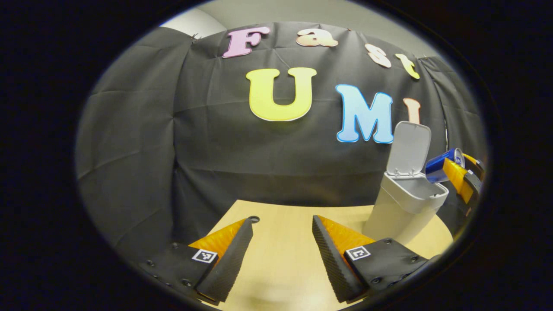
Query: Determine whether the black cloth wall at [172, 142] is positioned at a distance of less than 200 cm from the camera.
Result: Yes.
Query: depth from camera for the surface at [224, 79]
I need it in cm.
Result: About 56.4 cm.
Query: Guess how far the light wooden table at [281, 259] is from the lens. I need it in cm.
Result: About 32.8 cm.
